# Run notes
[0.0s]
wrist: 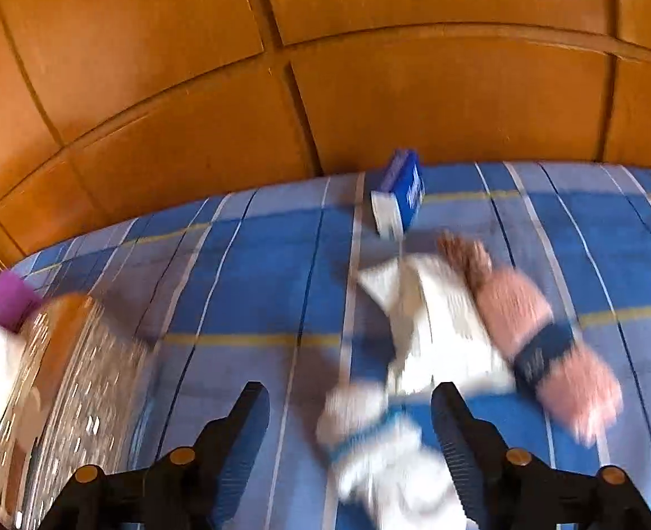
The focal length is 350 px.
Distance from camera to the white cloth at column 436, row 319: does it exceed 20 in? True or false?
False
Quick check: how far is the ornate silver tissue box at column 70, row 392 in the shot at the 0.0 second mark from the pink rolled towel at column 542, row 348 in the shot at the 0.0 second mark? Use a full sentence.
The real-world distance between the ornate silver tissue box at column 70, row 392 in the shot at the 0.0 second mark and the pink rolled towel at column 542, row 348 in the shot at the 0.0 second mark is approximately 11.5 in.
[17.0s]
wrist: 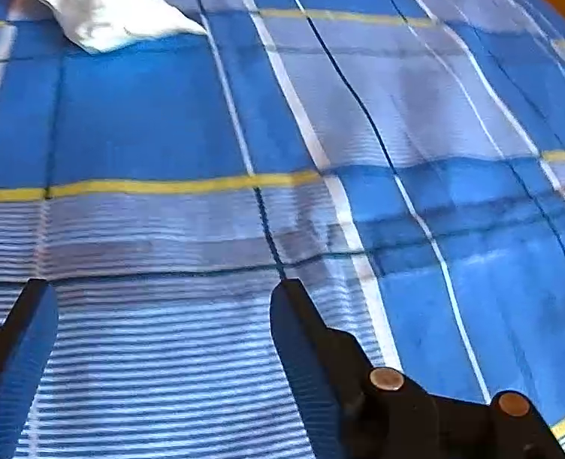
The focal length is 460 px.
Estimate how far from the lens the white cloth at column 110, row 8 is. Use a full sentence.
The white cloth at column 110, row 8 lies at roughly 9.1 in from the camera.
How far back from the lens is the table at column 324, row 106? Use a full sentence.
Seen from the camera, the table at column 324, row 106 lies at a depth of 10.3 in.
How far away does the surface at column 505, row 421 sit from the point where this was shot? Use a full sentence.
The z-distance from the camera to the surface at column 505, row 421 is 2.9 in.
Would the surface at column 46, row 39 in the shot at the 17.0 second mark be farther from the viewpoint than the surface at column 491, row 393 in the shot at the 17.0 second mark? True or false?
True
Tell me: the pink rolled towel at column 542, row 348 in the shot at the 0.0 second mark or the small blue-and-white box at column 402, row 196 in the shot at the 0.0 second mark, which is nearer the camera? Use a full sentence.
Of the pink rolled towel at column 542, row 348 in the shot at the 0.0 second mark and the small blue-and-white box at column 402, row 196 in the shot at the 0.0 second mark, the shallower in depth is the pink rolled towel.
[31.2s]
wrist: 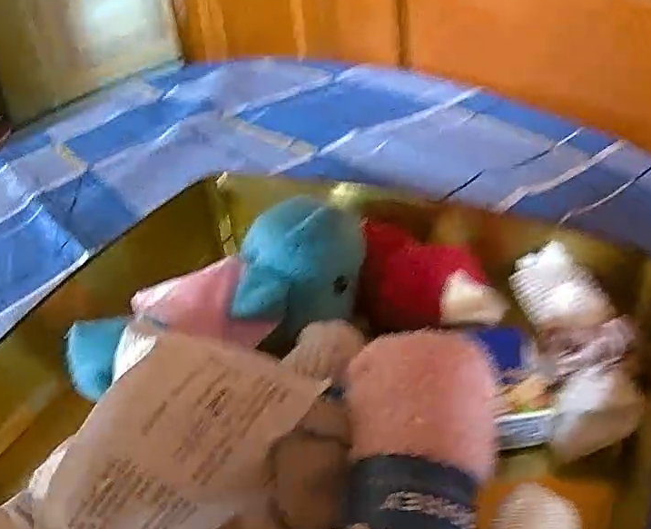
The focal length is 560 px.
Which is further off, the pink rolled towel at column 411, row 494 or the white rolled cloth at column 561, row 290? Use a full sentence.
As for the pink rolled towel at column 411, row 494 and the white rolled cloth at column 561, row 290, the farther away is the white rolled cloth.
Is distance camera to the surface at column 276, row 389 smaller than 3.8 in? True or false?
False
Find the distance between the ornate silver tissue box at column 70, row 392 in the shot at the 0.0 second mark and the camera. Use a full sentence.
Seen from the camera, the ornate silver tissue box at column 70, row 392 in the shot at the 0.0 second mark lies at a depth of 6.5 in.
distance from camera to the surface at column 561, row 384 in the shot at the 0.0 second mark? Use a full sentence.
The range from the camera to the surface at column 561, row 384 in the shot at the 0.0 second mark is 6.0 in.
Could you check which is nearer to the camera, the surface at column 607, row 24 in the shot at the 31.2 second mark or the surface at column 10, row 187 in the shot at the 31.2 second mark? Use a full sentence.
Of the surface at column 10, row 187 in the shot at the 31.2 second mark and the surface at column 607, row 24 in the shot at the 31.2 second mark, the one nearer the lens is the surface at column 607, row 24 in the shot at the 31.2 second mark.
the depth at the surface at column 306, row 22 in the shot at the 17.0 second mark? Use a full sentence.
Measured from the camera, the surface at column 306, row 22 in the shot at the 17.0 second mark is 12.4 in away.
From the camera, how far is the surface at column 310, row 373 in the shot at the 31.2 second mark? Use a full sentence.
The camera sees the surface at column 310, row 373 in the shot at the 31.2 second mark at a depth of 7.9 in.
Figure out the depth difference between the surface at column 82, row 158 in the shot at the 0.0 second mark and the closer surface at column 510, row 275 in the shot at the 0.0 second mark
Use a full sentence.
Along the optical axis, the surface at column 82, row 158 in the shot at the 0.0 second mark is offset behind the surface at column 510, row 275 in the shot at the 0.0 second mark by 8.9 in.
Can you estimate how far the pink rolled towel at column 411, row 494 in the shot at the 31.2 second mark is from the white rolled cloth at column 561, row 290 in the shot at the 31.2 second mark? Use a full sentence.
Between the white rolled cloth at column 561, row 290 in the shot at the 31.2 second mark and the pink rolled towel at column 411, row 494 in the shot at the 31.2 second mark, the distance is 5.5 in.
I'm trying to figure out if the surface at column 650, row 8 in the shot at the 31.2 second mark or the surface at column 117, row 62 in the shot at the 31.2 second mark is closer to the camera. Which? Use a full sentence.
For the surface at column 650, row 8 in the shot at the 31.2 second mark versus the surface at column 117, row 62 in the shot at the 31.2 second mark, closer to the camera is the surface at column 650, row 8 in the shot at the 31.2 second mark.
